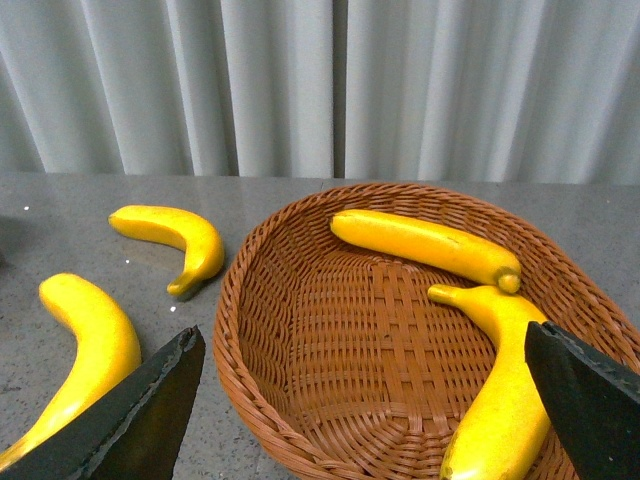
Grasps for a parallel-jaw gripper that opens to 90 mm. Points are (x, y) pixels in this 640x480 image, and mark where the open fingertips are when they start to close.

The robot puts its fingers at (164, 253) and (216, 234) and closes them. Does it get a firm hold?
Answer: Yes

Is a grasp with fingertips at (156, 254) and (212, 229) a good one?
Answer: Yes

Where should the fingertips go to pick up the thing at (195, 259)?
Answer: [[152, 255], [226, 232]]

